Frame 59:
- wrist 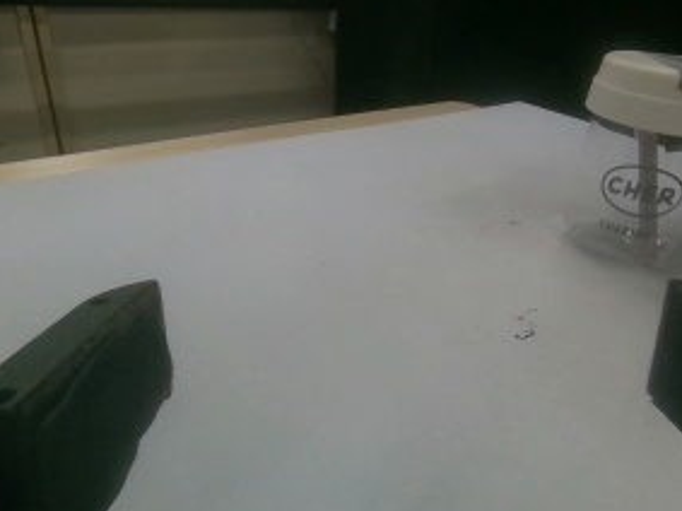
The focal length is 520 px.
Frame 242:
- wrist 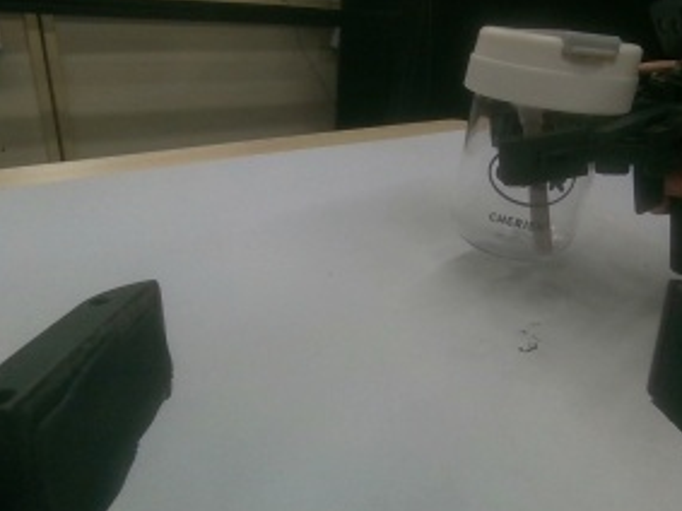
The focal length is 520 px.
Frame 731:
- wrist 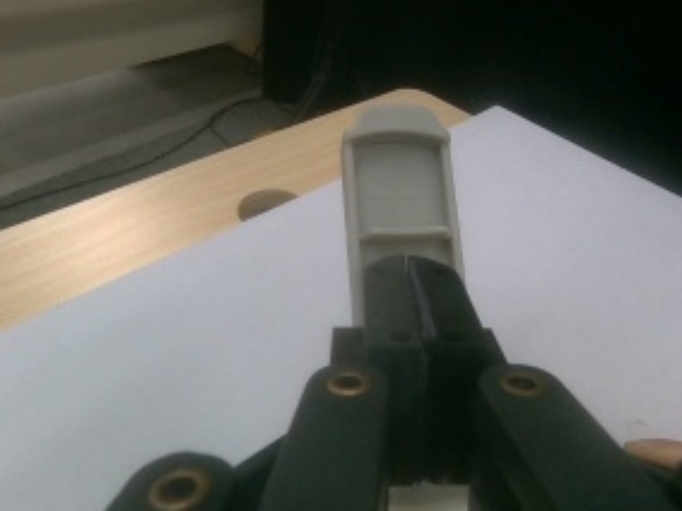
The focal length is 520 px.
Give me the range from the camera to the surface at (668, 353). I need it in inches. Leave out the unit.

11.1

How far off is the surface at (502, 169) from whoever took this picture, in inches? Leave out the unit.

15.8

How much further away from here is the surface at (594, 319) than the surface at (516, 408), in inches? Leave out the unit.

9.0

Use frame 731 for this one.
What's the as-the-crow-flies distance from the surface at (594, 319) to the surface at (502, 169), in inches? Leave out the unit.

5.9

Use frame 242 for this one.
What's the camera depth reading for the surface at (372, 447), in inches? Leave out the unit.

7.7

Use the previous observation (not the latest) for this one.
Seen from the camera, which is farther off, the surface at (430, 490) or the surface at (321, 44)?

surface at (321, 44)

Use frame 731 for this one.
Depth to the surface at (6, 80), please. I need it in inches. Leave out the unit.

47.9

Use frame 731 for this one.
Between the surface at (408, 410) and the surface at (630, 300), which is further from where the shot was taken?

surface at (630, 300)

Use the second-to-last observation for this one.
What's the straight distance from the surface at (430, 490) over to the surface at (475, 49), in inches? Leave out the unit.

8.3

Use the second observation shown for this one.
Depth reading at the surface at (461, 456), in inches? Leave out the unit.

7.6

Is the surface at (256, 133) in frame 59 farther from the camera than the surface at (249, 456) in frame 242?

Yes

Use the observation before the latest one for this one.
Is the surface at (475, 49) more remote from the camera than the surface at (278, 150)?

No

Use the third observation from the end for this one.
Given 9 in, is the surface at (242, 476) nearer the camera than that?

Yes

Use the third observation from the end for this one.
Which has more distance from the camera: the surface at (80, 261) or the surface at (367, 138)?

surface at (367, 138)

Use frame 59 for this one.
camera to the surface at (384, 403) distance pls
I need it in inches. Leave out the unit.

8.2

